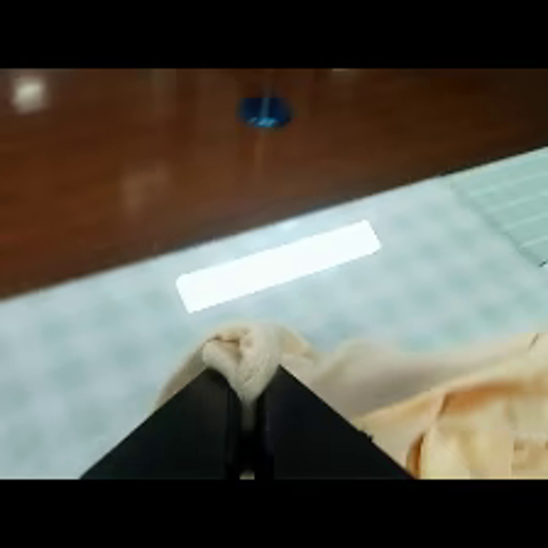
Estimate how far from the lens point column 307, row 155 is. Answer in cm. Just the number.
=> 212.6
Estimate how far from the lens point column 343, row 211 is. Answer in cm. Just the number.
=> 102.7
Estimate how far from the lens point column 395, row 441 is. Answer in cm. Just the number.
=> 73.5
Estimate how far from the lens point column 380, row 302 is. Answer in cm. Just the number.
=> 89.8
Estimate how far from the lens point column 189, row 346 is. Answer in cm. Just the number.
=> 80.6
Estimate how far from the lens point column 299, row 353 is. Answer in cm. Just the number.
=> 79.2
